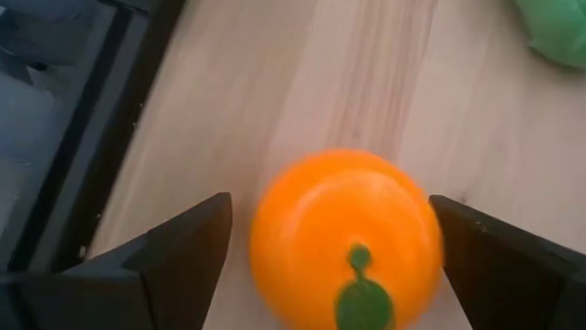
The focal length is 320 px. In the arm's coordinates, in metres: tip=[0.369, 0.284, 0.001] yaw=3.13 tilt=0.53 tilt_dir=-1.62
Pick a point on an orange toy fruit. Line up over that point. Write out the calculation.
Orange toy fruit: pixel (345, 241)
Going straight down, the gripper lands at: (334, 212)
Error right in the image ≈ 0.000 m
Error up in the image ≈ -0.008 m
Image right, in the arm's axes = (cos(yaw), sin(yaw)) = (cos(3.13), sin(3.13)) = (-1.000, 0.012)
Image up, in the arm's axes = (-sin(yaw), cos(yaw)) = (-0.012, -1.000)
Move = error right × image right + error up × image up = 0.000 × (-1.000, 0.012) + (-0.008) × (-0.012, -1.000) = (0.000, 0.008) m
Goal = tip + move = (0.369, 0.284) + (0.000, 0.008) = (0.369, 0.292) m
Distance to move = √(0.000² + 0.008²) = 0.008 m
Lined up before moving (within 0.02 m)? 0.008 < 0.02, so yes
